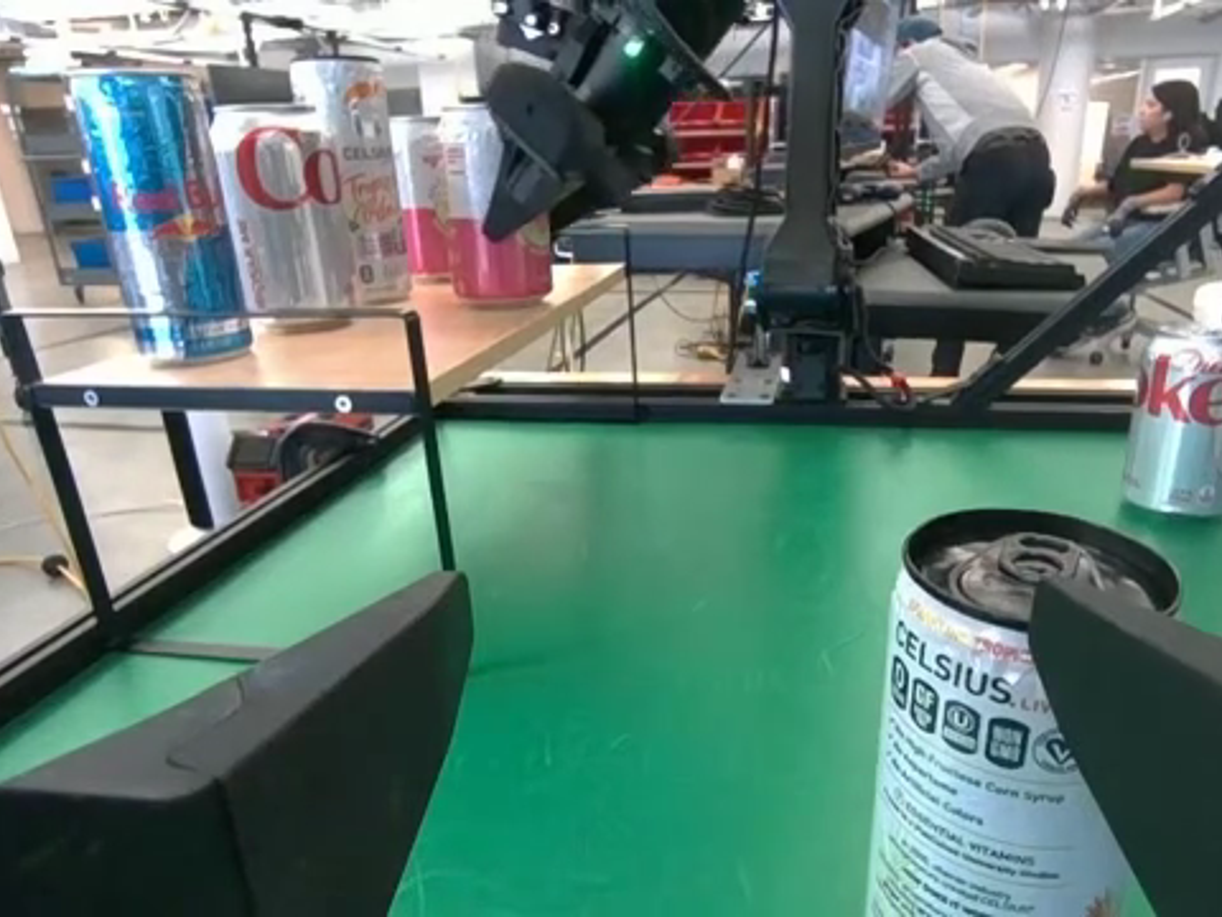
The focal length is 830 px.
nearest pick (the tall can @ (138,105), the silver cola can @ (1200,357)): the tall can
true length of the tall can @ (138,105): 13 cm
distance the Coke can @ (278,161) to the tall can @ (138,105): 8 cm
